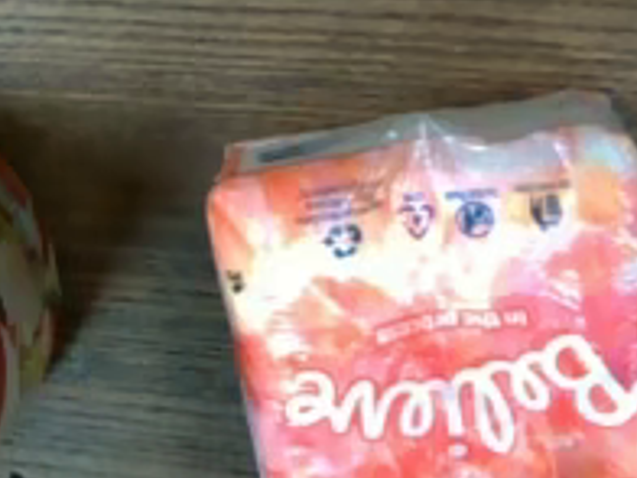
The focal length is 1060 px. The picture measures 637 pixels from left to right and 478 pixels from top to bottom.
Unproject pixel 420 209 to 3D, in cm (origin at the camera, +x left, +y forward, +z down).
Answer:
(-1.2, 12.7, -0.4)

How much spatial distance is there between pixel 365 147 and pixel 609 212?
0.030m

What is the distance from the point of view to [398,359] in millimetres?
132

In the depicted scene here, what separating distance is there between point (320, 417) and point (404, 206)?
29mm

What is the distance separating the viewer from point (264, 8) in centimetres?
14.9

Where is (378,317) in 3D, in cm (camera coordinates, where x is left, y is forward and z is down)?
(-0.7, 13.1, 0.9)

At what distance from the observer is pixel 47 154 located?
160 mm

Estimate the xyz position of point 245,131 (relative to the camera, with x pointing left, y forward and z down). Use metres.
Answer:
(0.011, 0.155, -0.016)

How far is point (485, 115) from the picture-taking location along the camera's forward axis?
5.39 inches

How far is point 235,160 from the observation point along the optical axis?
0.142 meters

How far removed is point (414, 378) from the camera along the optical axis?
0.133m

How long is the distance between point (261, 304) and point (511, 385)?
3.2cm

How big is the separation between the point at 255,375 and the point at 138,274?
0.037m

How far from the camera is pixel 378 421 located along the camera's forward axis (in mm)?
135

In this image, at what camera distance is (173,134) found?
0.512 ft

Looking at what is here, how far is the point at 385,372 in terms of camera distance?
0.133 meters
